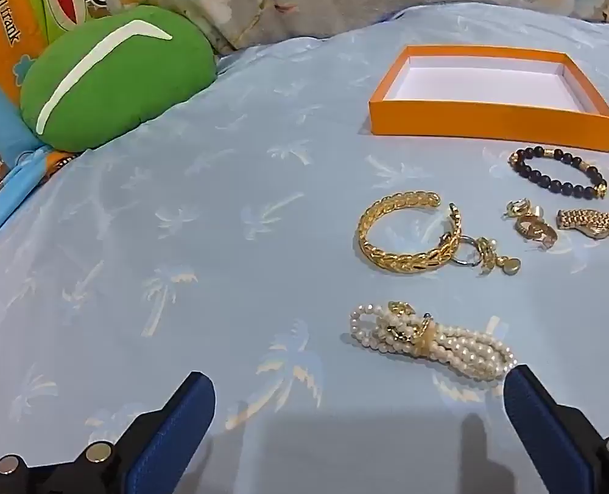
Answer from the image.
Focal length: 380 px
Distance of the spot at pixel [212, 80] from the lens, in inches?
23 inches

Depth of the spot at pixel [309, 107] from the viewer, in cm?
39 centimetres

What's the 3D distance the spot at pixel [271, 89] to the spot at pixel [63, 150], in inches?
14 inches

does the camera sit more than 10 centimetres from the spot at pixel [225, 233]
yes

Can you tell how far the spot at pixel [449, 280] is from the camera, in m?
0.17 metres

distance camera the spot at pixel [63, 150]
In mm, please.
512 millimetres

